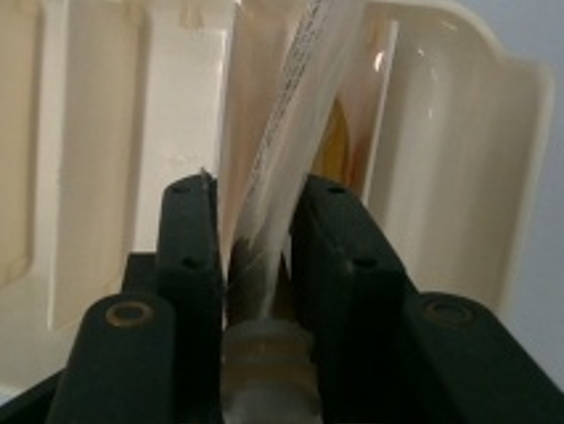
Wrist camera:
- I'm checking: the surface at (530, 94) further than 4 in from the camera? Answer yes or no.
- Yes
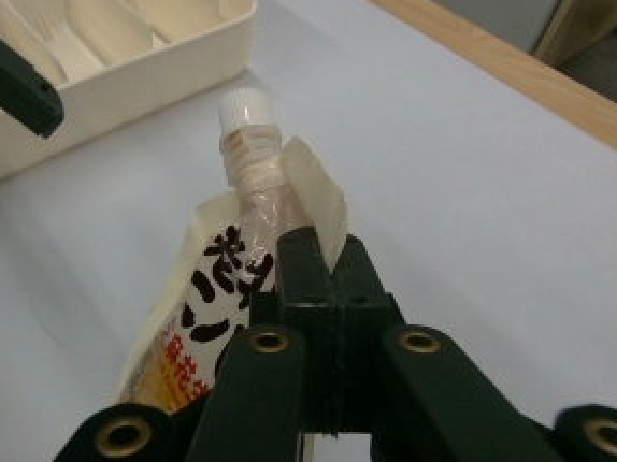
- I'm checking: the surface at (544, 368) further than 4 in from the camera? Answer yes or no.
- Yes
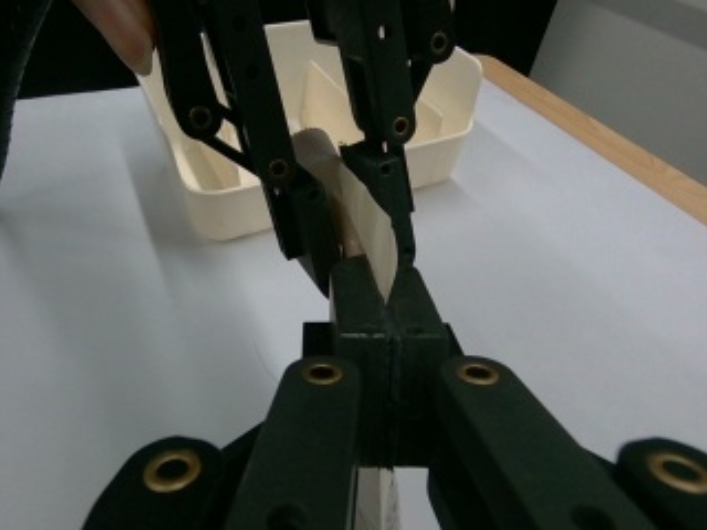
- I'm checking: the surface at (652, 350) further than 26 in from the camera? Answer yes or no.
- No
